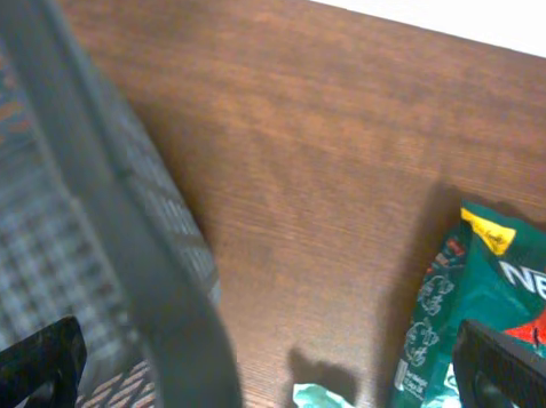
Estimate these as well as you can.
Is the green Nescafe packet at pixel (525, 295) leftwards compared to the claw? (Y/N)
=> N
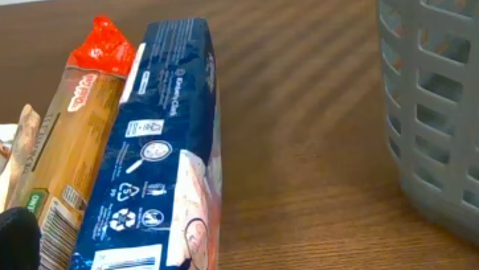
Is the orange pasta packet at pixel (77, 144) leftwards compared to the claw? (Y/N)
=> Y
